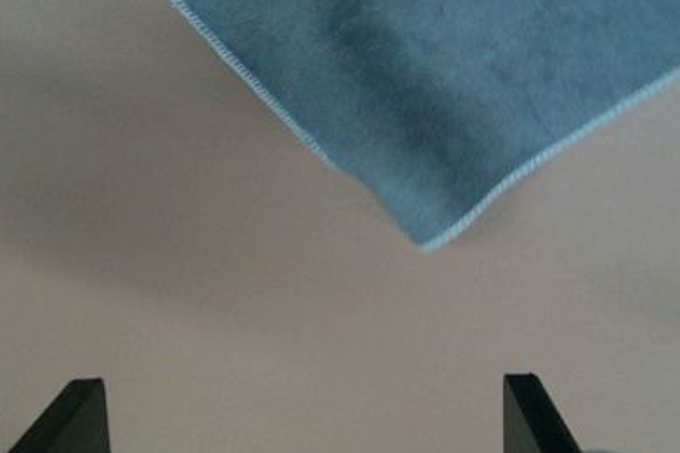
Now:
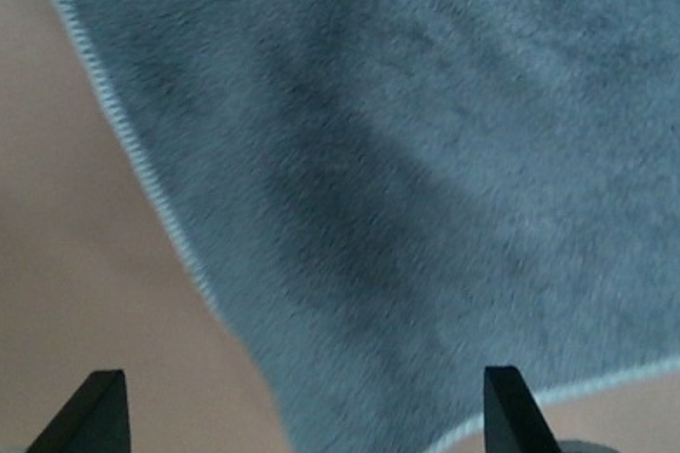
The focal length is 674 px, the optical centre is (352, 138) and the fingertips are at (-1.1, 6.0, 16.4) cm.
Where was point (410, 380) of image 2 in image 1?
[458, 163]
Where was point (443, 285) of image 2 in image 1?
[462, 101]
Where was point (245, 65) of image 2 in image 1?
[300, 4]
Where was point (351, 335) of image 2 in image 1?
[413, 146]
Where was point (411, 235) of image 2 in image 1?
[433, 76]
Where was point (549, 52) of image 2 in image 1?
out of view
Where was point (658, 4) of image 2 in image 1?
out of view
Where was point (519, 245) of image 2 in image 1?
[502, 61]
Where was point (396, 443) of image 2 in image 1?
[459, 201]
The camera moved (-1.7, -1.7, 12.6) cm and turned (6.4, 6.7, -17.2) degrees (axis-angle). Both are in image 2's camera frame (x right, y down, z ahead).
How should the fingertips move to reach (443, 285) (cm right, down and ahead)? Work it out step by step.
Same point in image 1: (462, 101)
Lens distortion: small
Without the rotation = (462, 101) rotated by (-6.4, -6.7, 17.2) degrees = (378, 198)
Disparity in y = 198 − 285 = -87 px
Pixels from centre = 198 − 138 = 60 px
Depth = (focal length × move down − pixels from centre × move ahead) / disparity = (674 × (-1.7) − 60 × 12.6) / (-87) = (-1145.8 − 756) / (-87) = -1901.8 / (-87) = 21.9 cm
Right of the camera = (x − centre x) × depth / focal length = (443 − 352) × 21.9 / 674 = 3.0 cm
Down from the camera = (y − centre y) × depth / focal length = (285 − 138) × 21.9 / 674 = 4.8 cm
From the fingertips = (right, down, depth) − fingertips = (3.0, 4.8, 21.9) − (-1.1, 6.0, 16.4) = (4.1, -1.2, 5.5) cm
Is that point where the fingertips would close? no
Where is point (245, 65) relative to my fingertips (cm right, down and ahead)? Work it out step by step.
Same point in image 1: (300, 4)
Lens distortion: small
Without the rotation = (300, 4) rotated by (-6.4, -6.7, 17.2) degrees = (253, 58)
Disparity in x = 253 − 245 = 8 px, too small to triangulate
Depth by eye ≈ 21.3 cm
Right of the camera = (x − centre x) × depth / focal length = (245 − 352) × 21.3 / 674 = -3.4 cm
Down from the camera = (y − centre y) × depth / focal length = (65 − 138) × 21.3 / 674 = -2.3 cm
From the fingertips = (right, down, depth) − fingertips = (-3.4, -2.3, 21.3) − (-1.1, 6.0, 16.4) = (-2.3, -8.3, 4.9) cm
Is that point where the fingertips would close? no
